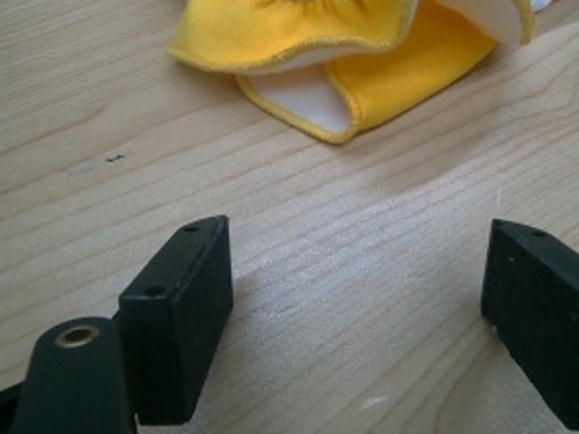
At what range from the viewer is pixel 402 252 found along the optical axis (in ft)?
0.367

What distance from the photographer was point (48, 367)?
0.192ft

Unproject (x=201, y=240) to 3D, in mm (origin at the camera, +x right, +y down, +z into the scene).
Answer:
(-16, 4, 83)

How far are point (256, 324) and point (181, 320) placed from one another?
1.54 inches

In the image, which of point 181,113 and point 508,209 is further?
point 181,113

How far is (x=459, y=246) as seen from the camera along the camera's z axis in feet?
0.368

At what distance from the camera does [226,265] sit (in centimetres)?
9.0

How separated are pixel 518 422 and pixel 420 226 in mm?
50

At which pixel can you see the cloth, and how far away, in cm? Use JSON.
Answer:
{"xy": [342, 41], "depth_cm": 11.5}

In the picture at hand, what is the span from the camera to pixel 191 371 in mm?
71

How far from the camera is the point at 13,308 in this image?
110mm

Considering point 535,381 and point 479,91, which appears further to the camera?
point 479,91

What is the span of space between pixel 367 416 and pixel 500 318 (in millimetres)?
35

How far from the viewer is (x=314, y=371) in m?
0.098

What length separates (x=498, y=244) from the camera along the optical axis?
0.084 metres

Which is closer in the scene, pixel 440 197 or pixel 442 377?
pixel 442 377

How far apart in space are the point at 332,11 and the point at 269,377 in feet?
0.349

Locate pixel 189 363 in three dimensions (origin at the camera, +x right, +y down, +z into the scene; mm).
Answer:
(-16, 23, 70)
